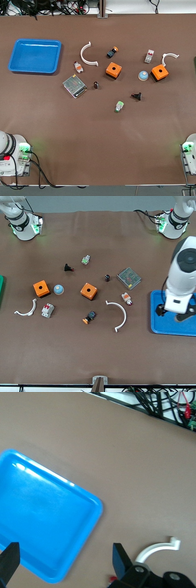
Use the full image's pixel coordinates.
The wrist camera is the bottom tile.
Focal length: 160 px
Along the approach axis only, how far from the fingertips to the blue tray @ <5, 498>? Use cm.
31.4cm
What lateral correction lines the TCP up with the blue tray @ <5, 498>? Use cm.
20.2cm left
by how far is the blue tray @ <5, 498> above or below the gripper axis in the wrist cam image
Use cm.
1.4cm up
